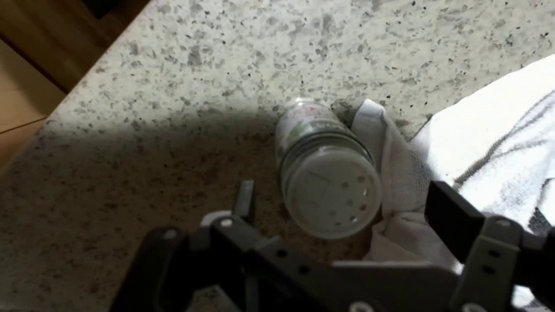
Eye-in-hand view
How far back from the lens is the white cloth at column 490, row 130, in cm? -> 23.3 cm
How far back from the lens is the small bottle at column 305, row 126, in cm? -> 15.1 cm
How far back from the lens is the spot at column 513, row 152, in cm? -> 22.4 cm
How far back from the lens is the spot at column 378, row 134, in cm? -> 22.4 cm
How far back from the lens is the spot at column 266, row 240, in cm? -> 9.8 cm
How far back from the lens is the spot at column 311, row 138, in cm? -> 13.5 cm
